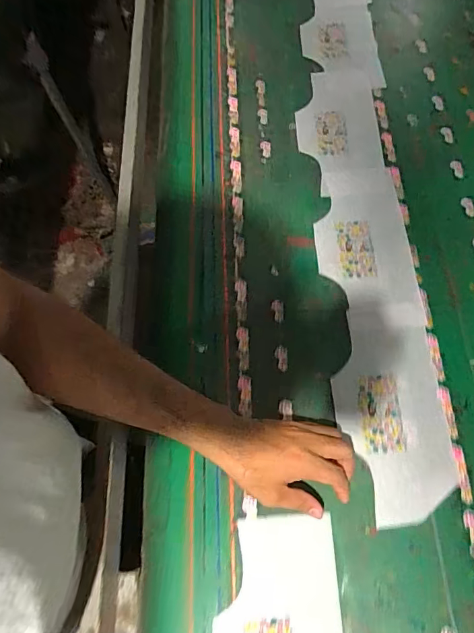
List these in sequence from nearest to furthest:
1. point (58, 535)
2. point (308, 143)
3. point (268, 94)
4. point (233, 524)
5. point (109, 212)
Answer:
point (58, 535) < point (233, 524) < point (308, 143) < point (268, 94) < point (109, 212)

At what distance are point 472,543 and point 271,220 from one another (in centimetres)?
52.4

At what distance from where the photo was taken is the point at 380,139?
728mm

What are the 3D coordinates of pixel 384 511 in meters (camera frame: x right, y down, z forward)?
(0.171, 0.227, 0.439)

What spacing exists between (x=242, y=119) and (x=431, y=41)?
408 millimetres

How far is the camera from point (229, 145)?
78.5 centimetres

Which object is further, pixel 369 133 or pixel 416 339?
pixel 369 133

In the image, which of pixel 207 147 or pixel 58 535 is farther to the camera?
pixel 207 147

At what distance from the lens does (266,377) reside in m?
0.554

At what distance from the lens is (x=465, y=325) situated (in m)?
0.541

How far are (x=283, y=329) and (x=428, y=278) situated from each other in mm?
222

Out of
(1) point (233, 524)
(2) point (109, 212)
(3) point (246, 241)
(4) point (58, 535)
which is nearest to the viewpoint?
(4) point (58, 535)

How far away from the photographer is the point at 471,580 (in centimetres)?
39.0

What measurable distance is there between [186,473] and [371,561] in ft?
0.778

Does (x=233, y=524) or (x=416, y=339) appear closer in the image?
(x=233, y=524)

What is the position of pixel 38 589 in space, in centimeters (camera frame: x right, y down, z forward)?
(-15.9, 22.8, 35.0)

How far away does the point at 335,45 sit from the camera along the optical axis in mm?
876

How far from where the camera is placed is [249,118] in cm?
81.7

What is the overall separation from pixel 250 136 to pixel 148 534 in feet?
2.120

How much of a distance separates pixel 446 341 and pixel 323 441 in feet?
0.784

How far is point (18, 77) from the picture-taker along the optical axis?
1.764 metres

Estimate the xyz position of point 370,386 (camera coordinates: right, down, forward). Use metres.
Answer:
(0.176, 0.095, 0.517)

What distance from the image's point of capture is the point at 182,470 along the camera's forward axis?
1.657 feet
